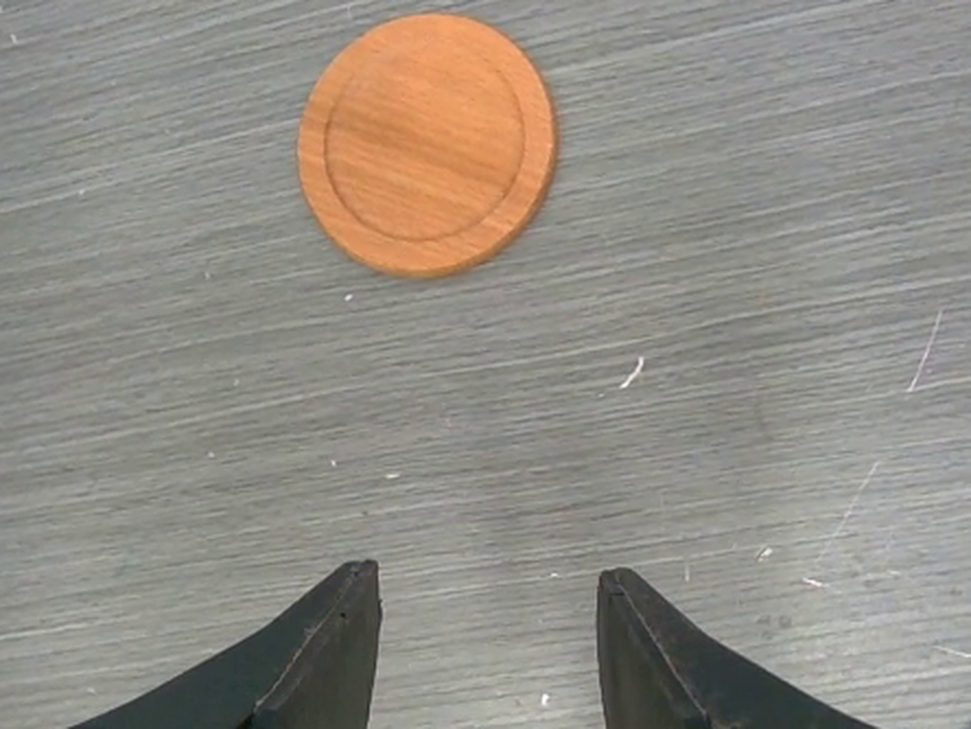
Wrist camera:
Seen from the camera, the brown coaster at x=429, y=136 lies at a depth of 29.1 cm.
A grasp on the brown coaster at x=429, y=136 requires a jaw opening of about 8.9 cm.
